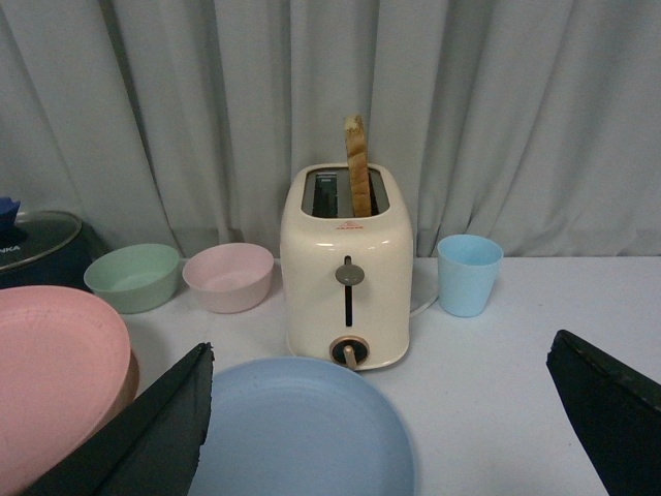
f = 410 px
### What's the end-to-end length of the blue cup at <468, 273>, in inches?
Best guess, 4.1 in.

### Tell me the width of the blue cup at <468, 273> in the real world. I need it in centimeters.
Probably around 6.7 cm.

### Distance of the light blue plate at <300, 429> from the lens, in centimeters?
It's roughly 37.0 cm from the lens.

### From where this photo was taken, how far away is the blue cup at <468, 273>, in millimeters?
Its depth is about 470 mm.

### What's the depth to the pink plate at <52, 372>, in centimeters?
Roughly 43.2 cm from the viewpoint.

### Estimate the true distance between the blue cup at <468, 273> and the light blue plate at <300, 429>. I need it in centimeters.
25.1 cm

